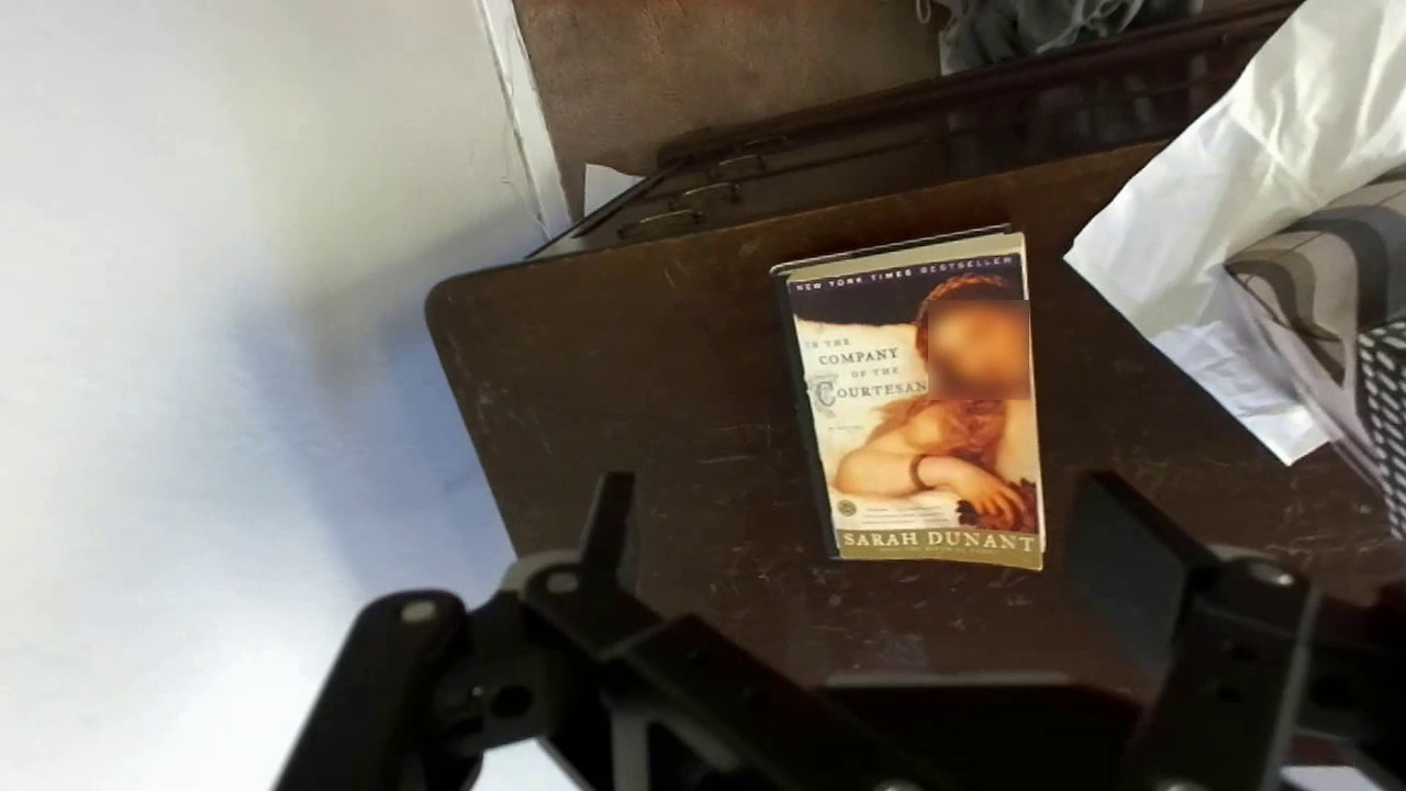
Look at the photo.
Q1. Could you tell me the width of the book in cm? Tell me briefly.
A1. 15.0 centimeters

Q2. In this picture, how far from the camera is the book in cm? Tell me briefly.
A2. 47.8 centimeters, roughly.

